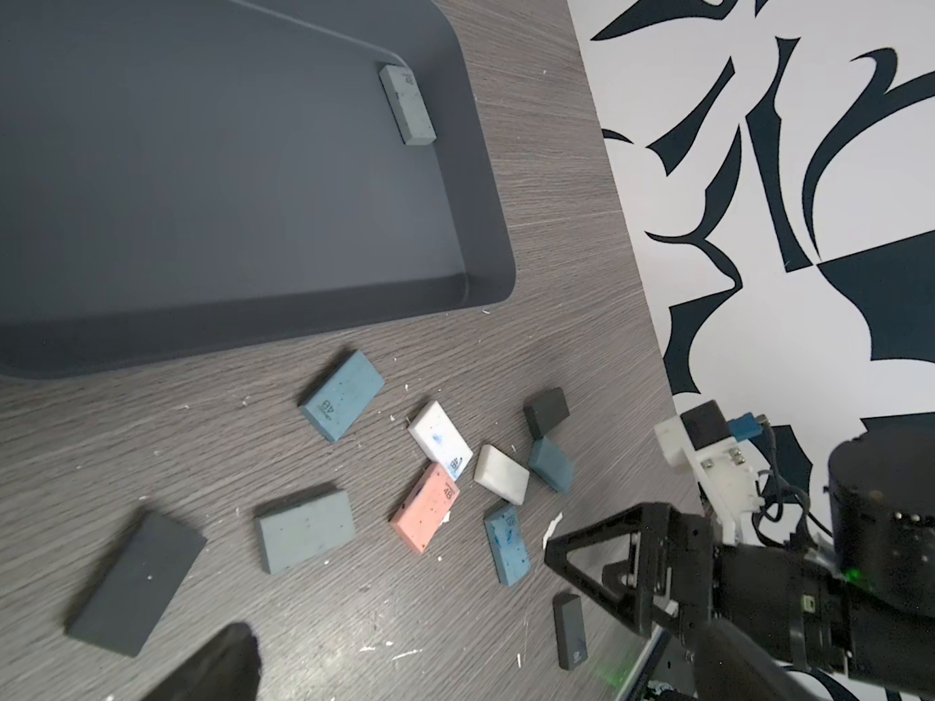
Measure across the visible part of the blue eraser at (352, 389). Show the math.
Real size ≈ 4.6 cm
Edge pixels: (315, 427), (374, 368)
Apparent size = √((374 - 315)² + (427 - 368)²) = 83 px
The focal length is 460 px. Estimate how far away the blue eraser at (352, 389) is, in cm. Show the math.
Depth = focal length × real size / apparent size = 460 × 4.6 / 83 = 25.5 cm
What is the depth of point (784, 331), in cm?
53.5
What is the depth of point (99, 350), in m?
0.18
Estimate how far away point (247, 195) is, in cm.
23.2
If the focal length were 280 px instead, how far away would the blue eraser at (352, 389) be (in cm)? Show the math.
Depth = focal length × real size / apparent size = 280 × 4.6 / 83 = 15.5 cm
